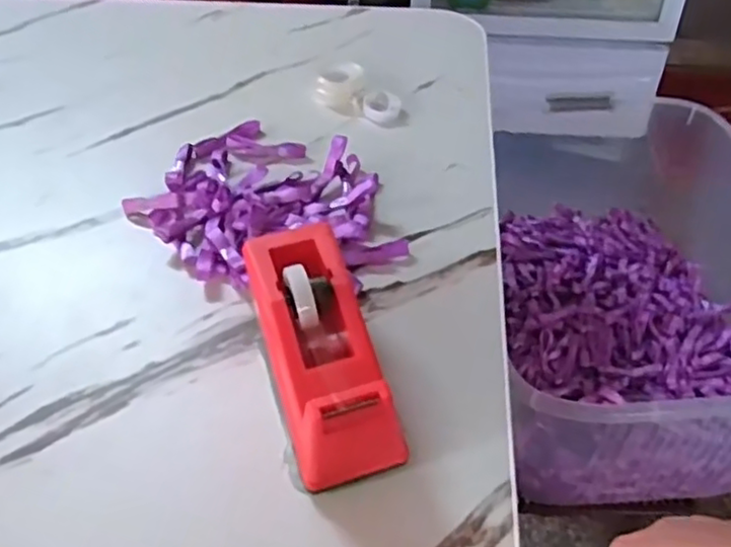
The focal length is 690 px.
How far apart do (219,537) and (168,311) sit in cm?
17.4

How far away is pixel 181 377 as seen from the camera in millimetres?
457

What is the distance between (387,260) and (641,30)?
1377 mm

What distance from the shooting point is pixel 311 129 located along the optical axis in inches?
25.68

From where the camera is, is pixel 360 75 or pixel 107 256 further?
pixel 360 75

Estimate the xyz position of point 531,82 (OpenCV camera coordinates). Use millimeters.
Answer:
(412, -473, 1696)

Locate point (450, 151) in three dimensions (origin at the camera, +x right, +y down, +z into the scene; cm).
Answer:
(7.7, -11.1, 62.6)

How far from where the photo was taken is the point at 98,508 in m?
0.39

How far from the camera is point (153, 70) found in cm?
71.8

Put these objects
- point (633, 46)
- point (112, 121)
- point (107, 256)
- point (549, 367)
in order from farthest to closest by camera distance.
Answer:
1. point (633, 46)
2. point (549, 367)
3. point (112, 121)
4. point (107, 256)

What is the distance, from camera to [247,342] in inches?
18.58

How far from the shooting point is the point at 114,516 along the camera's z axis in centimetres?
38.9

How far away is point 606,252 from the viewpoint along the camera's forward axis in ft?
3.03

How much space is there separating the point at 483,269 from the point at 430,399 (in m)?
0.12

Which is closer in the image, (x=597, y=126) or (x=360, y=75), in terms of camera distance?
(x=360, y=75)

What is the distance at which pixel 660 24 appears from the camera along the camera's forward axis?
158.9 cm

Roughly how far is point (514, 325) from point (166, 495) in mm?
544

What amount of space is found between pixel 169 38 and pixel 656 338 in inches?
25.73

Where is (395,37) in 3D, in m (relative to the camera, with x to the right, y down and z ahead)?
(0.035, -0.268, 0.781)

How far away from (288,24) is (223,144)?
255 millimetres

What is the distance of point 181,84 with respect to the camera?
2.302 ft

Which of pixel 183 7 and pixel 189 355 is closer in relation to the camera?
pixel 189 355

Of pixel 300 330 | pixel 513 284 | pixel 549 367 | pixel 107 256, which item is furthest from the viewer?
pixel 513 284
